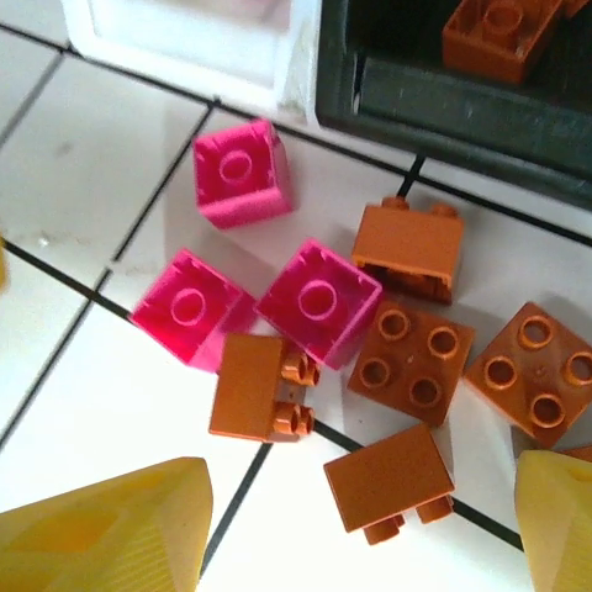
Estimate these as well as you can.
Relative to the orange-brown brick at <538, 370>, is the camera's pointing error a rightward one?
No
Taking horizontal pixel position as a number rising toward the right, does the orange brick at <395, 475> score lower than the orange-brown brick at <538, 370>?
Yes
Is a small leftward camera yaw a good way to centre the orange brick at <395, 475>?
No
